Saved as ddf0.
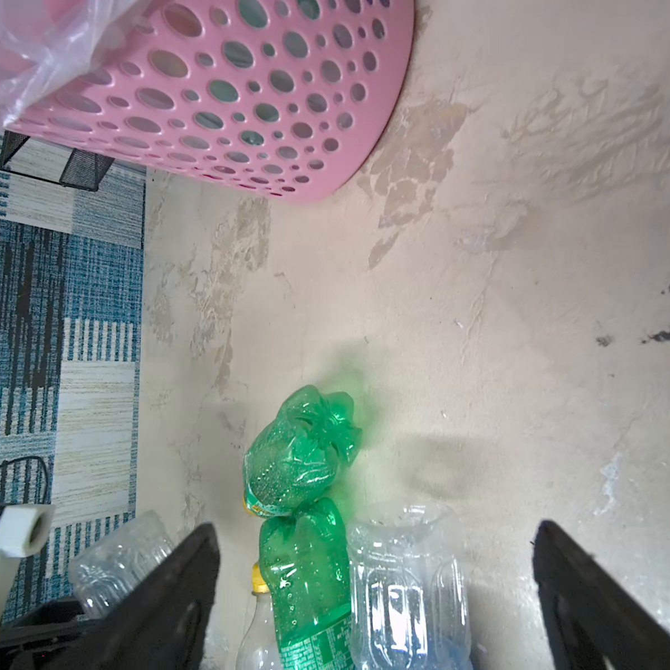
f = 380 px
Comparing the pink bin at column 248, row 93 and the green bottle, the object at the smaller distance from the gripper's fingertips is the green bottle.
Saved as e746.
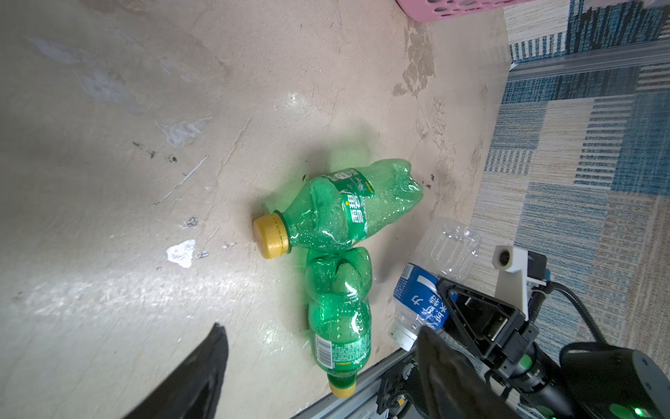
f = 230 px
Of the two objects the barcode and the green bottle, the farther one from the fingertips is the barcode.
